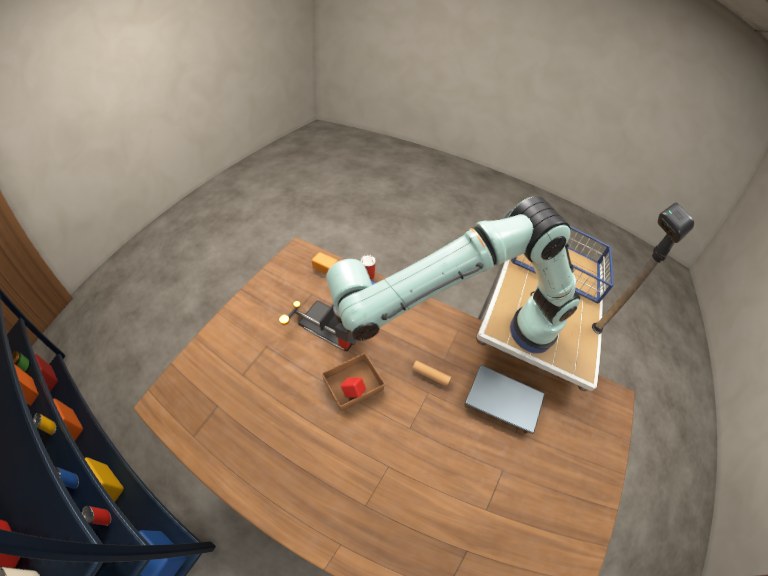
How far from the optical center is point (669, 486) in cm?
132.1

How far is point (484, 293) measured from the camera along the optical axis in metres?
2.388

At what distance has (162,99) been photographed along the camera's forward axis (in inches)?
85.68

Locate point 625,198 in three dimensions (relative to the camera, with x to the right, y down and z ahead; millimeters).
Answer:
(2961, -1097, 3007)

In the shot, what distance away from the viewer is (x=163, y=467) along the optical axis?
1355mm

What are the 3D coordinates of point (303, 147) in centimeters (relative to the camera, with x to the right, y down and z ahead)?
(-105.5, -184.1, 380.1)

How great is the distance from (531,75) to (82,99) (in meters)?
4.385

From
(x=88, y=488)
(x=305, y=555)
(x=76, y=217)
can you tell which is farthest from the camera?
(x=76, y=217)

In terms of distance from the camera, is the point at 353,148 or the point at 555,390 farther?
the point at 353,148

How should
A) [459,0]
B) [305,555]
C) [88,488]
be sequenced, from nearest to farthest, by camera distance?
[305,555] → [88,488] → [459,0]

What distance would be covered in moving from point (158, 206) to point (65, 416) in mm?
2352

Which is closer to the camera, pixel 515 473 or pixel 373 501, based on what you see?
pixel 373 501

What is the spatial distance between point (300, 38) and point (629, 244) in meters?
5.010

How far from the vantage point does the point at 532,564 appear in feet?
2.047

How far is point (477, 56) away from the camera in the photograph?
2838 millimetres

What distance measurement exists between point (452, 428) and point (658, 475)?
2.045 metres

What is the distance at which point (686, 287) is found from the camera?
2.685m

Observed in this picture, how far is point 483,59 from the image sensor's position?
9.291 ft

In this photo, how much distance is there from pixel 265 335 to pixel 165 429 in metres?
0.510

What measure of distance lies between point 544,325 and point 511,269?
14.38 inches

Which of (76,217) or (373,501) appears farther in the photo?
(76,217)

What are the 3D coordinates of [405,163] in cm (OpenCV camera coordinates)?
(25.9, -150.1, 363.0)

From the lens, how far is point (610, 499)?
73.3cm
